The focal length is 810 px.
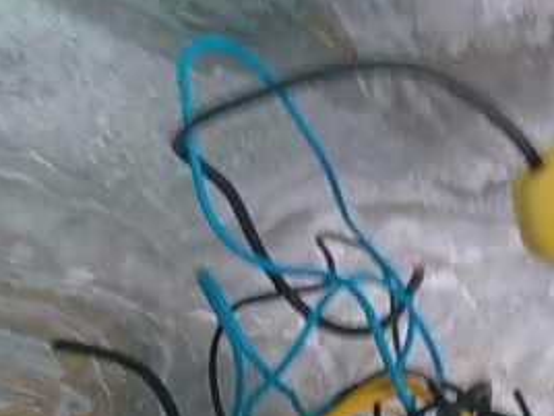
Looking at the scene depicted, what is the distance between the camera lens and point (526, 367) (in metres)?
0.269

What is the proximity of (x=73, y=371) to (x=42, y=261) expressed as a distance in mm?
28

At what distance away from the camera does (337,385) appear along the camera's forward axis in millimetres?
231

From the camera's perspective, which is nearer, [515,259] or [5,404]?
[5,404]

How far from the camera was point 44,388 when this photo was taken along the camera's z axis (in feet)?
0.632

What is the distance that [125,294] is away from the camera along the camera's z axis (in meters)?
0.213

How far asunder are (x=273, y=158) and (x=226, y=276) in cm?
4.7

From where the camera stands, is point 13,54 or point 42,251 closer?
point 42,251

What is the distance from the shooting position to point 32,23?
0.238 metres

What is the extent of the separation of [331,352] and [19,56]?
0.121 m

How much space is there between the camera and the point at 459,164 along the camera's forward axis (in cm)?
30.2

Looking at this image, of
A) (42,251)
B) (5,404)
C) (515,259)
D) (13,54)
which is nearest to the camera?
(5,404)

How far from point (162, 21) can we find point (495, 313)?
5.79 inches

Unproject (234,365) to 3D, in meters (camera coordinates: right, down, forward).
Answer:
(-0.011, 0.040, 0.218)

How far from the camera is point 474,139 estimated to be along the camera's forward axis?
1.029 feet

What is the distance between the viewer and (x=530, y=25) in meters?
0.378

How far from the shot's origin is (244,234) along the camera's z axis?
24.0 cm

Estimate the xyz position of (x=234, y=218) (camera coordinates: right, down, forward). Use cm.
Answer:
(-1.2, 0.3, 24.0)

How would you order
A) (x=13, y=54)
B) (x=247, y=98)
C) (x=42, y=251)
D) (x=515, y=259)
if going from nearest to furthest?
1. (x=42, y=251)
2. (x=13, y=54)
3. (x=247, y=98)
4. (x=515, y=259)

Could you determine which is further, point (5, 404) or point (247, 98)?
point (247, 98)

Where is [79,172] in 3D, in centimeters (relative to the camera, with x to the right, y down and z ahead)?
(-5.3, -1.0, 22.3)

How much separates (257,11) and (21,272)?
133 mm

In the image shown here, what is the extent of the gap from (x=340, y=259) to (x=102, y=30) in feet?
0.334
